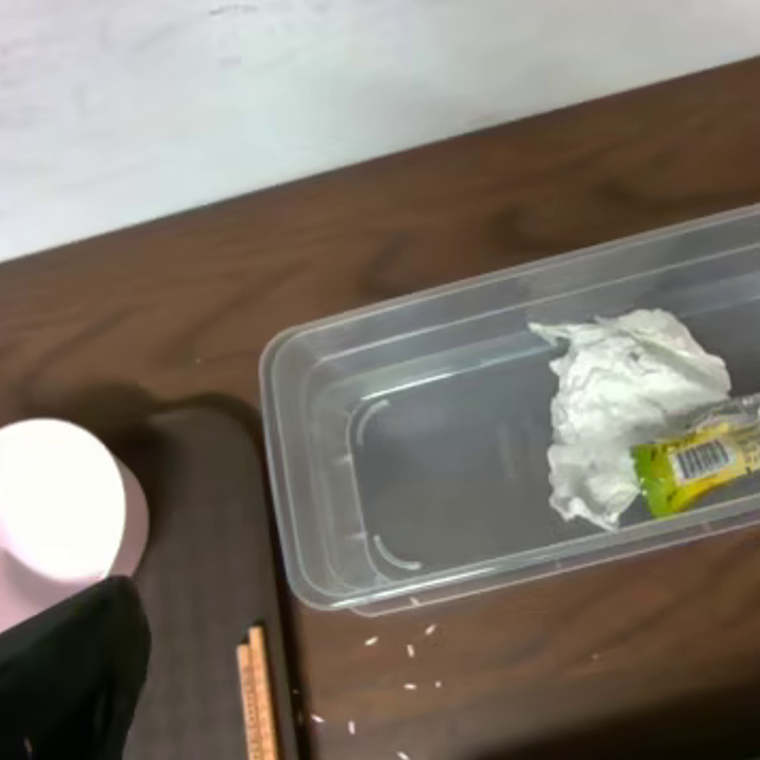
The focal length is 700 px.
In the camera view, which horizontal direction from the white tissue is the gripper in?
left

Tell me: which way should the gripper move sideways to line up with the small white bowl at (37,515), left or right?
left

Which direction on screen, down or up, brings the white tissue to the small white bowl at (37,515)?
down

